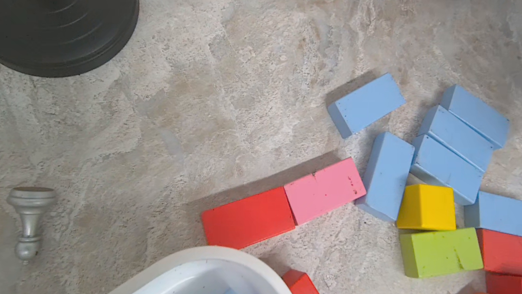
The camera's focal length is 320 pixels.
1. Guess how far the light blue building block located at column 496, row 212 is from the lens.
I'd estimate 26.3 cm.
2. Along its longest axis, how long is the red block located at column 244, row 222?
Around 5.8 cm long.
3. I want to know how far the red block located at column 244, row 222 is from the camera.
The camera is 21.3 cm from the red block located at column 244, row 222.
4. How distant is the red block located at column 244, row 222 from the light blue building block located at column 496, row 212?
That's roughly 20.8 cm.
